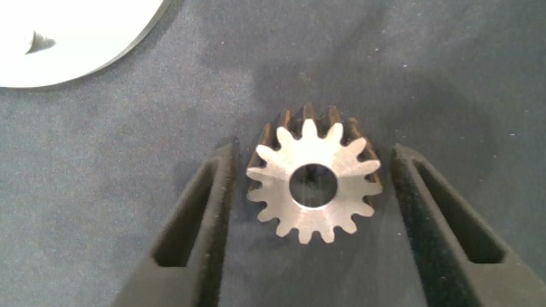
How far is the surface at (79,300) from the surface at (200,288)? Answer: 0.130 m
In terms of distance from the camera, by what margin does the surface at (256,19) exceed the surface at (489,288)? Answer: 0.053 m
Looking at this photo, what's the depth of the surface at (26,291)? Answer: 0.170 m
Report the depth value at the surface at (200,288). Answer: 0.072 m
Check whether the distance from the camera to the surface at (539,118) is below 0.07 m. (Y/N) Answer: N
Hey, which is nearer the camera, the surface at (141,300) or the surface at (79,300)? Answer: The surface at (141,300)
